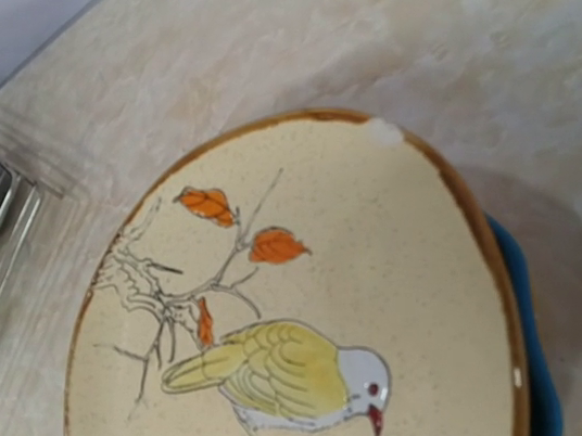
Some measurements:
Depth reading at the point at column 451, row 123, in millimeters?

The camera is 240 mm from the point at column 451, row 123.

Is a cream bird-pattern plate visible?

yes

